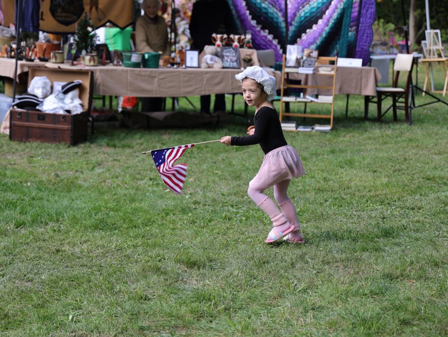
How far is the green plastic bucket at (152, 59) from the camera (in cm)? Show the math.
Edge pixels: (142, 58), (160, 58)
Physical size ≈ 29.1 cm
Size in the image = 160 - 142 = 18 px
Focal length ≈ 1120 px
Distance from the camera = focal length * physical size / size in the image = 1120 * 29.1 / 18 = 1810.7 cm
